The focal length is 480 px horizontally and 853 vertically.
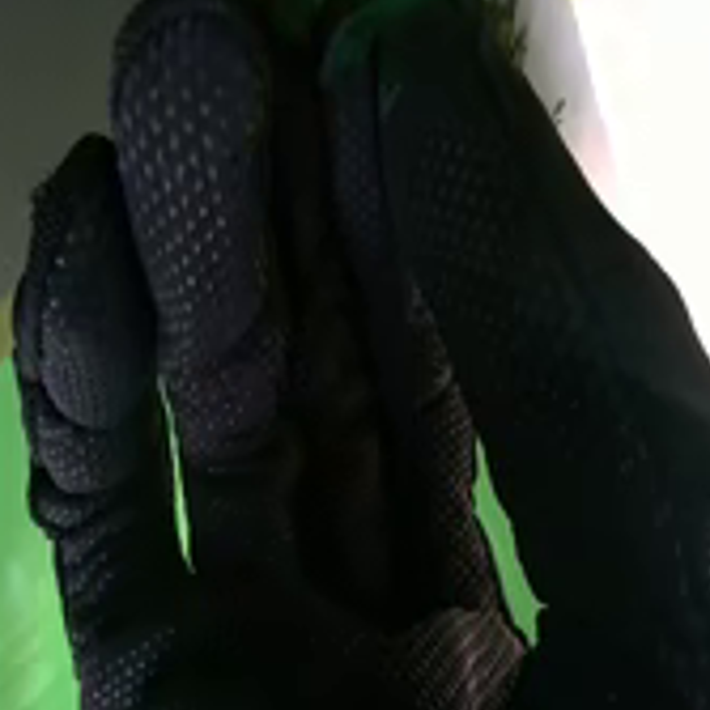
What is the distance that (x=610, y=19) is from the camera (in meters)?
2.667

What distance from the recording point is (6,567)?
3.630 feet

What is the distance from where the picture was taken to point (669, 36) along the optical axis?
9.308 feet

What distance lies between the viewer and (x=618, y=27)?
8.813 feet

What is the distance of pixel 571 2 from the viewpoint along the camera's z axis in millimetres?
2581

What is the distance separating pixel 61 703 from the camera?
3.836 ft

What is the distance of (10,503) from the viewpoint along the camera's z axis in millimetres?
1098
